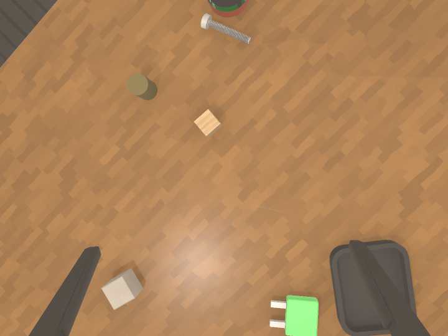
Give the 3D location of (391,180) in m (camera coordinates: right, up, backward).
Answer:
(0.179, -0.013, -0.350)

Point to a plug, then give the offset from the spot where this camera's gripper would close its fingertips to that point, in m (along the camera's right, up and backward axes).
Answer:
(297,315), offset (0.079, -0.129, -0.225)

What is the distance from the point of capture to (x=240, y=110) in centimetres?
36.4

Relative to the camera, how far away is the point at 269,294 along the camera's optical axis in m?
0.370

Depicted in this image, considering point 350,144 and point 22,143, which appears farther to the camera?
point 22,143

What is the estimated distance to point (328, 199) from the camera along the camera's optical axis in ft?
1.175

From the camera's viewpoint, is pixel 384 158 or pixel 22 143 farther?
pixel 22 143

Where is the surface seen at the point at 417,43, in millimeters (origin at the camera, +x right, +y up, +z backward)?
(203, 130, -341)

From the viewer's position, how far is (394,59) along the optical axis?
34.4 centimetres

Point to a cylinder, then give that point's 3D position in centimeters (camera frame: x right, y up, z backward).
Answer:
(141, 86), at (-8.6, 8.5, -34.2)

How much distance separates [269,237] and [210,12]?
25.9 cm

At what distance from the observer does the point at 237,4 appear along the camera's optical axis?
334 millimetres

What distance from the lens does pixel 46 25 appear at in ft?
1.258

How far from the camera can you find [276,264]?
0.367 meters

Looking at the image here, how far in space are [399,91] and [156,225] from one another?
12.00 inches

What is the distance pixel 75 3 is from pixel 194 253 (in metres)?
0.321

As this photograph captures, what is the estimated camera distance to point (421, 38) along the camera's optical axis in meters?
0.341

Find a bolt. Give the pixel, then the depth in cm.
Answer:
(223, 28), 35.1 cm

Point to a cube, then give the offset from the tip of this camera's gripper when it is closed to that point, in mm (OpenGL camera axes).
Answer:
(207, 123), offset (-17, 78, -221)

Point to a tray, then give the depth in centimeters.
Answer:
(355, 292), 35.6 centimeters

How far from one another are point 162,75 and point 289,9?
6.17 inches
